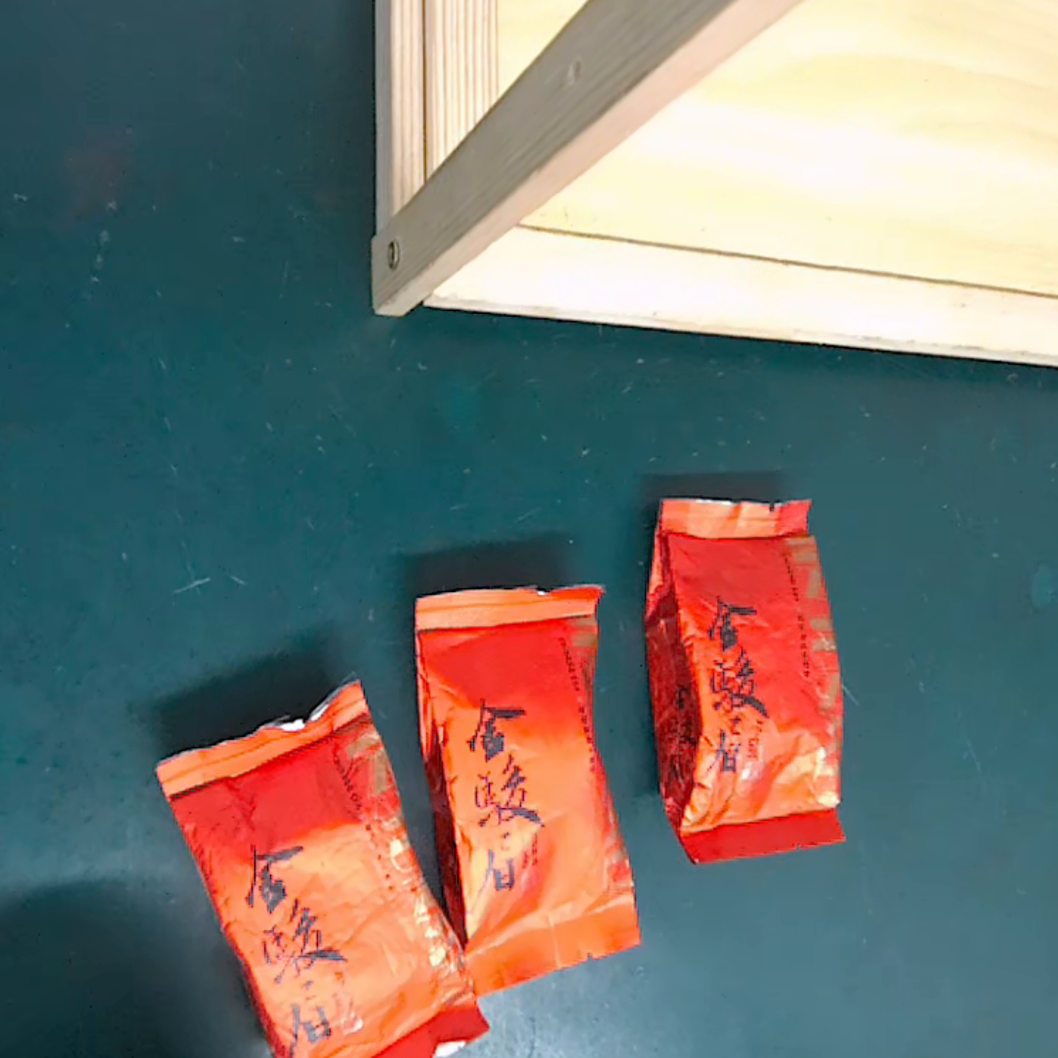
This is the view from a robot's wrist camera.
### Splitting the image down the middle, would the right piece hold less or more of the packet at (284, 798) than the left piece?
Less.

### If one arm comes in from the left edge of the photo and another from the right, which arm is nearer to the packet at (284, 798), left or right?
Left.

